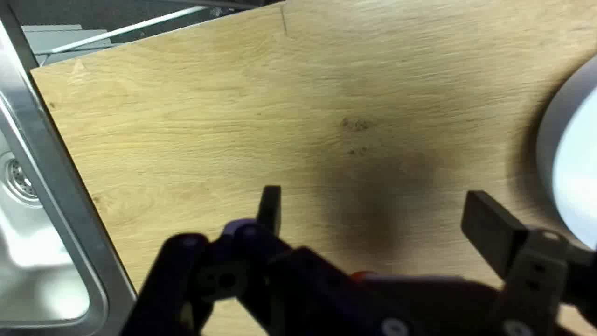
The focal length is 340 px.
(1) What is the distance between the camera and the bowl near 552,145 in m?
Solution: 0.259 m.
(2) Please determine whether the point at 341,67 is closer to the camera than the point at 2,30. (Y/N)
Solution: Y.
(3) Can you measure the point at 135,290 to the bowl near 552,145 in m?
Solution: roughly 0.509 m
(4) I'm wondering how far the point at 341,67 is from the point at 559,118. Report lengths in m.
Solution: About 0.174 m.
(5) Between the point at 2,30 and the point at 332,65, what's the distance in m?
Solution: About 0.354 m.
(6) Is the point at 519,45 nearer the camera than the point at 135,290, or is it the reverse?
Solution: The point at 519,45, by the look of it.
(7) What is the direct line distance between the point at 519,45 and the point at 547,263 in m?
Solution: About 0.244 m apart.
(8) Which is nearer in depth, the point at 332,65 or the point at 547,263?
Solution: The point at 547,263 is nearer.
